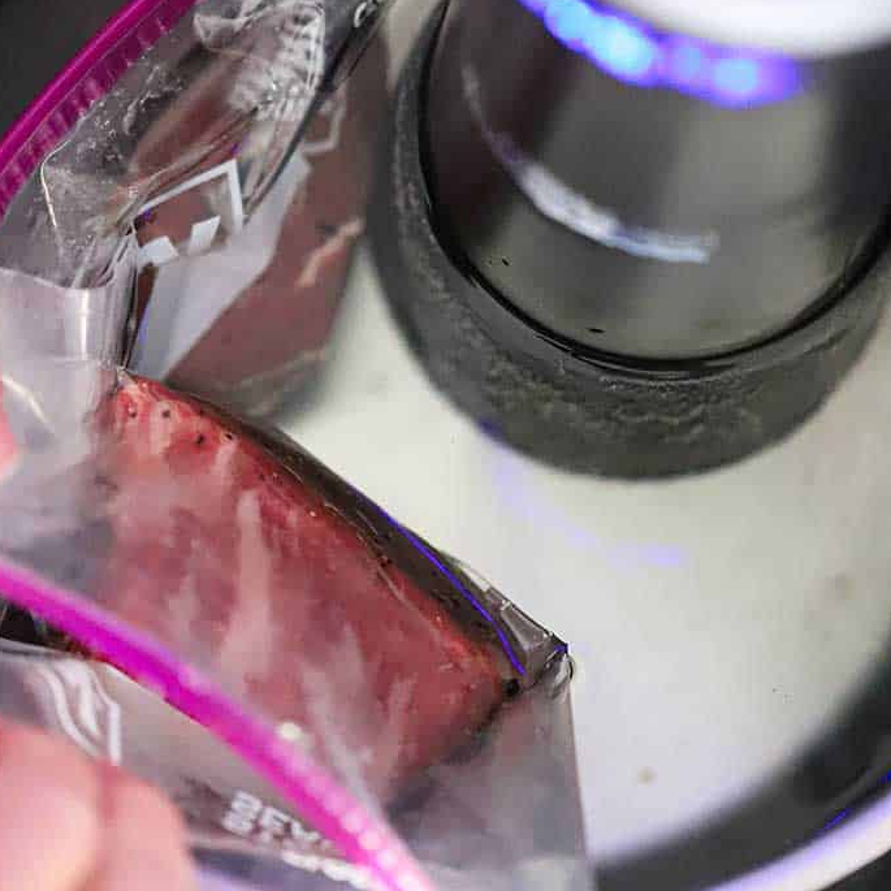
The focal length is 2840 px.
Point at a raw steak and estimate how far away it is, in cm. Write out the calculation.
Position in the image: (293, 589)
Endpoints: (102, 418), (467, 738)
Size in the image = sqrt((467 - 102)^2 + (738 - 418)^2) = 485 px
Physical size ≈ 10.6 cm
Depth = focal length * physical size / size in the image = 2840 * 10.6 / 485 = 62.1 cm
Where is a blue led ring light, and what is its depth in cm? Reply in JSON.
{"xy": [584, 11], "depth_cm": 49.7}
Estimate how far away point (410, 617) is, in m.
0.623
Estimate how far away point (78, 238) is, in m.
0.643
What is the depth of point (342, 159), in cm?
68.9
